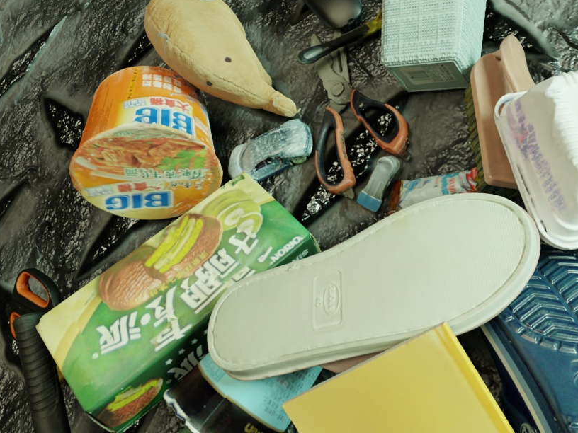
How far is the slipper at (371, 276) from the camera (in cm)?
49.6
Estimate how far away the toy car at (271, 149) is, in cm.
70.1
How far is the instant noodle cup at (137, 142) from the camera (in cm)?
70.8
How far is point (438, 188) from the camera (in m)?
0.59
